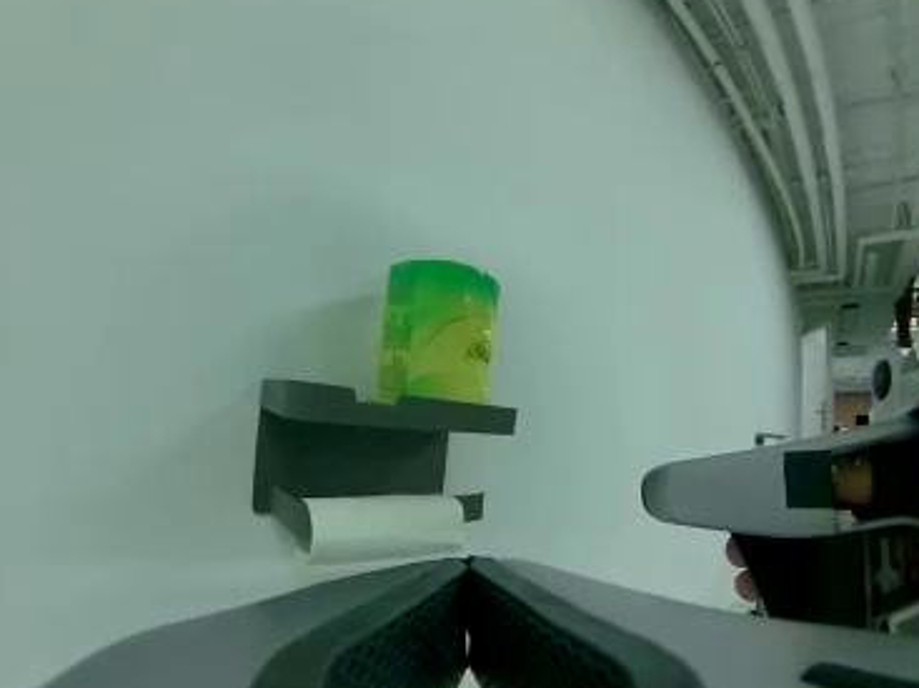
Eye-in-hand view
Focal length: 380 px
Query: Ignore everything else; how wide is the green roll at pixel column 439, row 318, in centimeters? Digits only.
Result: 7.8
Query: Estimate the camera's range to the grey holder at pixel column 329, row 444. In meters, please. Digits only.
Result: 0.282
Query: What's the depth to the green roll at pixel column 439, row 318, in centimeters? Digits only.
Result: 25.3
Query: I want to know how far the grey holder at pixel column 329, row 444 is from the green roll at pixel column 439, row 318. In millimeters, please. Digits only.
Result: 131
